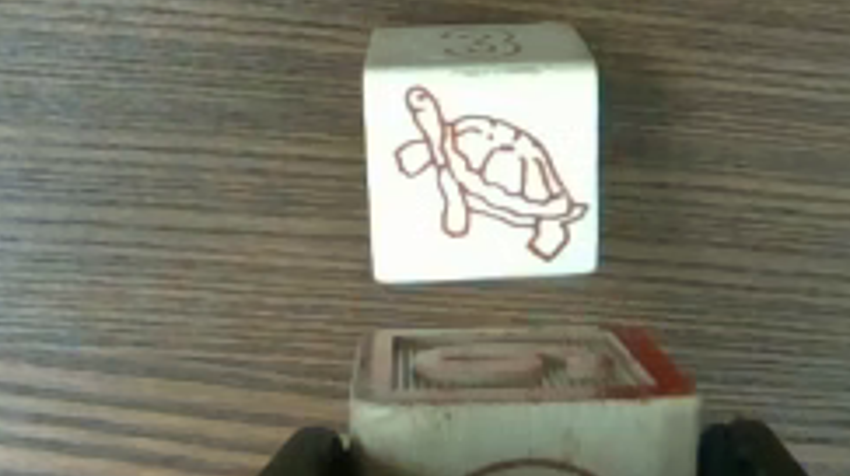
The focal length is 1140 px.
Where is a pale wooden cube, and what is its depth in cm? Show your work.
Position in the image: (477, 89)
Endpoints: (370, 156), (597, 148)
Apparent size = sqrt((597 - 370)^2 + (156 - 148)^2) = 227 px
Real size ≈ 2.9 cm
Distance from the camera = focal length * real size / apparent size = 1140 * 2.9 / 227 = 14.6 cm
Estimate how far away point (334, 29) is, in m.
0.172
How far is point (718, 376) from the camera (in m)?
0.191
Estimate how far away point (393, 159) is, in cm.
14.7
